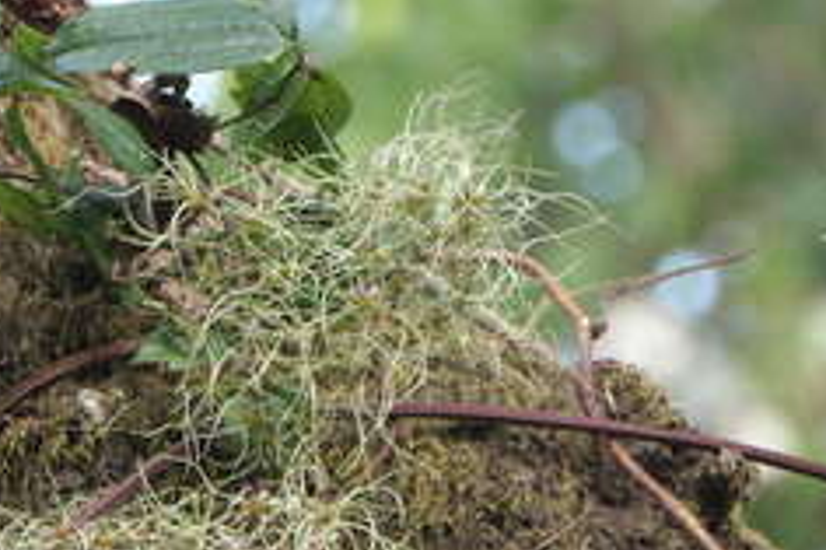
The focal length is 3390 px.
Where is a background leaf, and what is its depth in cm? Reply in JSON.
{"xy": [169, 36], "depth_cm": 80.5}
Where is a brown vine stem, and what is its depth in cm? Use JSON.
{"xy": [810, 471], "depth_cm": 88.1}
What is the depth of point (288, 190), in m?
0.836
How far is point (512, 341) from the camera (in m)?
0.883
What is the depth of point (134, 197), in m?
0.838
